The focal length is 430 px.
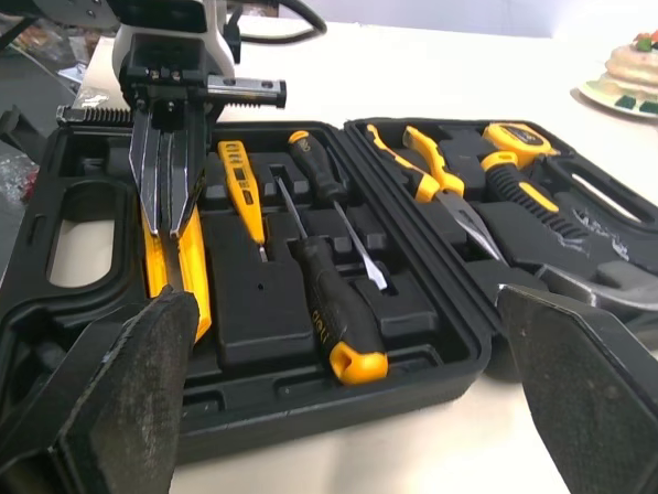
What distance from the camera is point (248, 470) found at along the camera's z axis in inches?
5.95

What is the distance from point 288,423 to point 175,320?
0.08m

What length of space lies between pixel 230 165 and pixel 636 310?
0.793 feet

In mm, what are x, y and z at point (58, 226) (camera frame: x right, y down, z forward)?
(-132, -10, 208)

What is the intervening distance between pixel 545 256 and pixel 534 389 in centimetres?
17.6

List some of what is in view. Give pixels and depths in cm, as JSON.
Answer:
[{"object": "yellow tester screwdriver", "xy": [240, 176], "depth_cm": 27.3}]

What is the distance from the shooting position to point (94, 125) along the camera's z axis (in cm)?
28.4

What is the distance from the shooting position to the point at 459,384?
17.2 cm

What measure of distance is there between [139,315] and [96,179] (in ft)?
0.63

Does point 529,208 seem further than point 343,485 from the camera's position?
Yes

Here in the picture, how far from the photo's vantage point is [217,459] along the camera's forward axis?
0.15 m

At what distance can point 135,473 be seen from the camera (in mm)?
63

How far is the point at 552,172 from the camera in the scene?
1.073ft

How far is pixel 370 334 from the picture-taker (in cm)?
18.2

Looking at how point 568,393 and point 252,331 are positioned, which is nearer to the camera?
point 568,393

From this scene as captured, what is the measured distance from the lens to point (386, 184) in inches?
10.90

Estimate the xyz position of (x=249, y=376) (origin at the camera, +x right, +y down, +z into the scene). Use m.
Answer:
(-0.033, 0.053, 0.176)

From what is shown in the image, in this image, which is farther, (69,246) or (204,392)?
(69,246)
